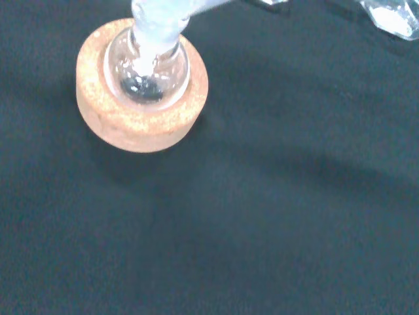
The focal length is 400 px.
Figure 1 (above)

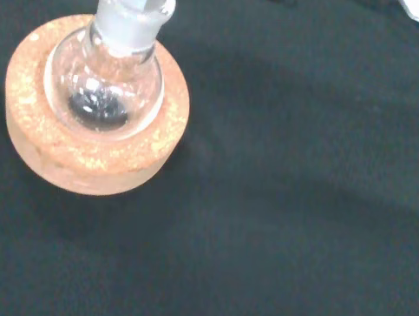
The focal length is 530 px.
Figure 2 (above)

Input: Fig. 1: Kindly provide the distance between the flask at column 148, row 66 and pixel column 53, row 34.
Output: approximately 3.3in
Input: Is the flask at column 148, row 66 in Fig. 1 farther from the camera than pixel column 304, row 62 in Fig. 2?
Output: no
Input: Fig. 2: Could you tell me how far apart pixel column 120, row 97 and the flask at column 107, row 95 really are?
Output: approximately 0.2in
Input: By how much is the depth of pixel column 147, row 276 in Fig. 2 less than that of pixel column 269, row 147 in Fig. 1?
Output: 1.9in
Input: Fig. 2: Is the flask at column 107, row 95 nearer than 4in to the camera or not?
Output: no
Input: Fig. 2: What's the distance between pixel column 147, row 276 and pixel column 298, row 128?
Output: approximately 4.8in
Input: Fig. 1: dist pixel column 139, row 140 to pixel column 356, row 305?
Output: approximately 6.8in
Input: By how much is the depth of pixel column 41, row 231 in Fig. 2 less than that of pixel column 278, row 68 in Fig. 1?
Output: 3.3in
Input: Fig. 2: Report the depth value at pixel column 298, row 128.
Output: approximately 11.7in
